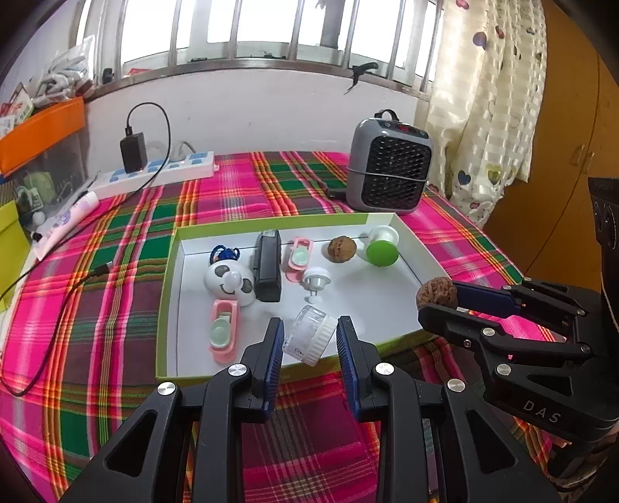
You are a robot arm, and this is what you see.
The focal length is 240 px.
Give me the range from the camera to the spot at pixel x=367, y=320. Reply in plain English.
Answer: From the viewpoint of this photo, the spot at pixel x=367, y=320 is 19.3 centimetres away.
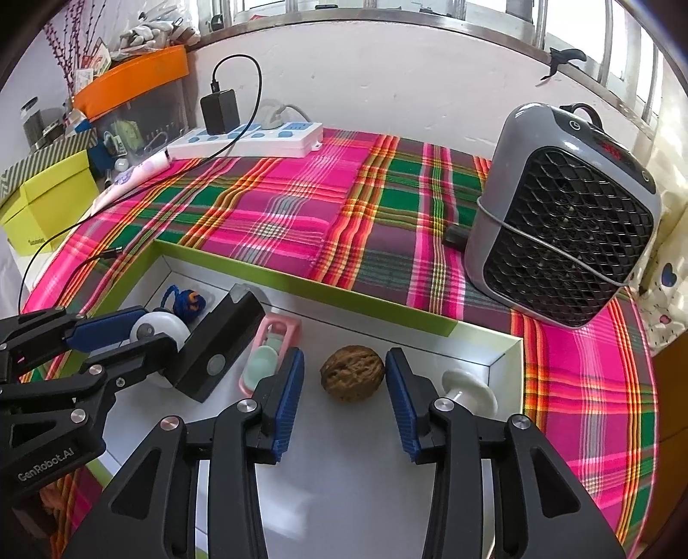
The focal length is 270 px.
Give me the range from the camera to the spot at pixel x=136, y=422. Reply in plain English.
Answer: From the viewpoint of this photo, the spot at pixel x=136, y=422 is 10.7 centimetres away.
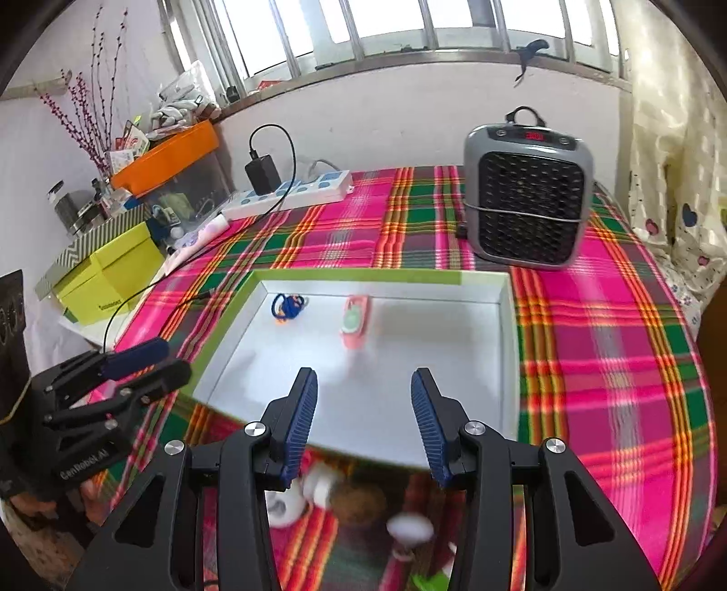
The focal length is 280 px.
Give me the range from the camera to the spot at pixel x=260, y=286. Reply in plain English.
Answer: From the viewpoint of this photo, the spot at pixel x=260, y=286 is 28.2 centimetres away.
